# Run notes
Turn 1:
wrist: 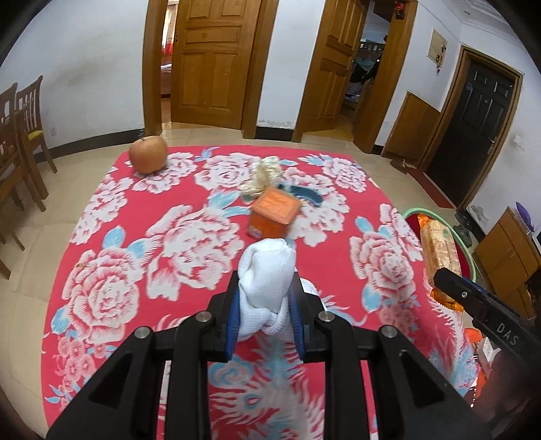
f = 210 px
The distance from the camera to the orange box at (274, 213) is 21.9 cm.
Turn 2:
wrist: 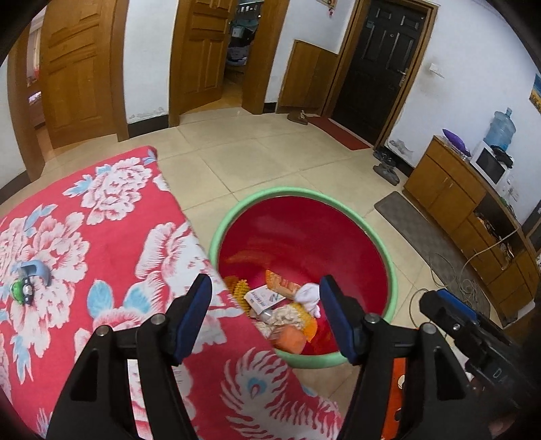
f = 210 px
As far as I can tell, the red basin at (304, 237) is 36.7 cm from the camera.
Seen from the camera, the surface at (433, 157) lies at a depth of 112.9 cm.
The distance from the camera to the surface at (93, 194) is 20.8 cm.
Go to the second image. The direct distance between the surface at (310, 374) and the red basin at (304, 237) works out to 50.2 cm.
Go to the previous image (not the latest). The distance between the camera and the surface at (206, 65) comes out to 142.0 cm.
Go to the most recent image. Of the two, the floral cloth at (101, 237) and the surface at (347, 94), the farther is the surface at (347, 94).
